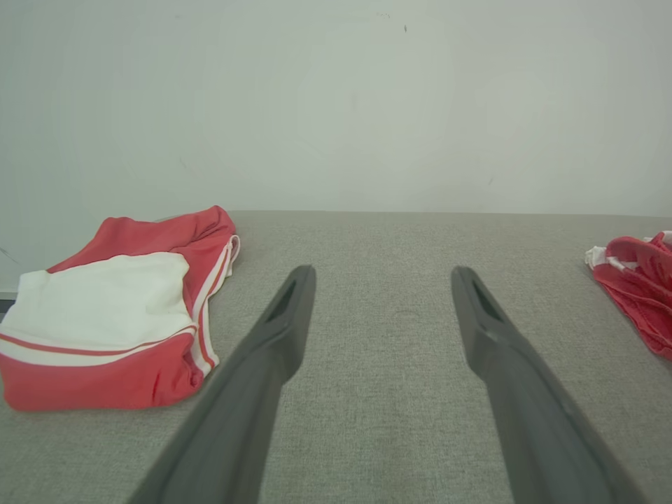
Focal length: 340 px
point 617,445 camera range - 17.5 cm
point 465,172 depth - 63.6 cm
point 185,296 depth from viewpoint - 30.1 cm
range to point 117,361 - 23.0 cm
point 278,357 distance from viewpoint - 8.1 cm
